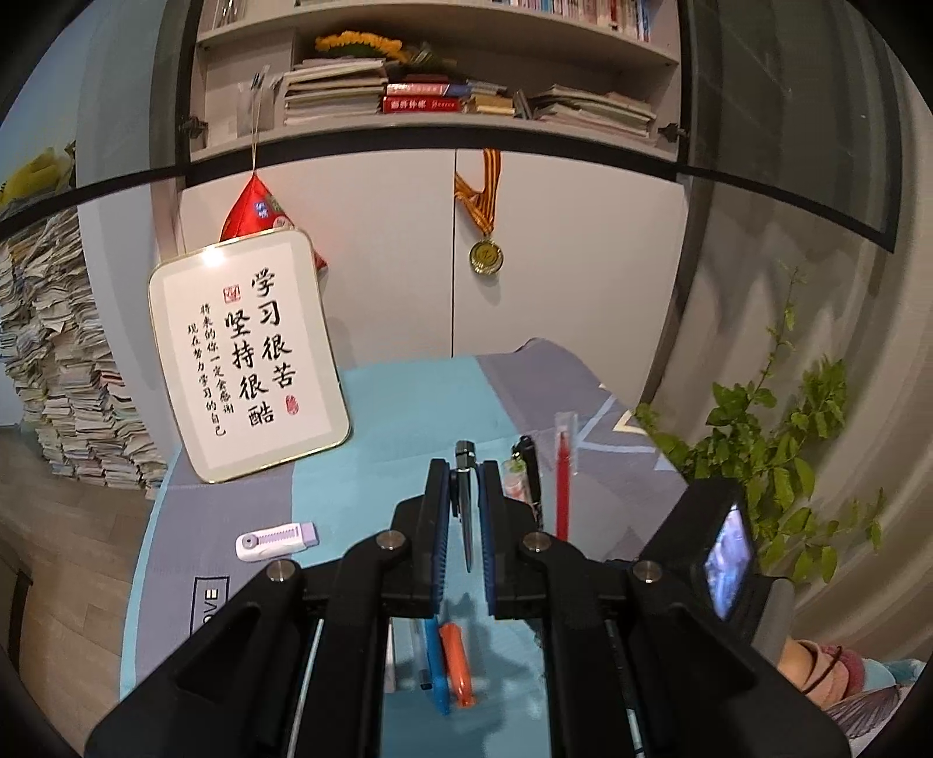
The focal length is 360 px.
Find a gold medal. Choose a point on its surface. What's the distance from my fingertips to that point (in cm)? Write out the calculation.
Where the fingertips would meet: at (467, 474), depth ≈ 13.1 cm
Gold medal: at (487, 253), depth ≈ 60.9 cm
Forward = object depth − fingertip depth = 60.9 − 13.1 = 47.8 cm
Right of the fingertips ≈ 3.5 cm
Down from the fingertips ≈ -26.0 cm
Total distance = √(forward² + right² + down²) = √(47.8² + 3.5² + (-26.0)²) = 54.5 cm
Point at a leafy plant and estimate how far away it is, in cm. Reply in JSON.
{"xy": [765, 453], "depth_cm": 48.6}
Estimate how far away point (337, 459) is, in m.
0.35
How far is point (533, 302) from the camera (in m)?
0.70
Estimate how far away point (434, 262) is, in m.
0.61
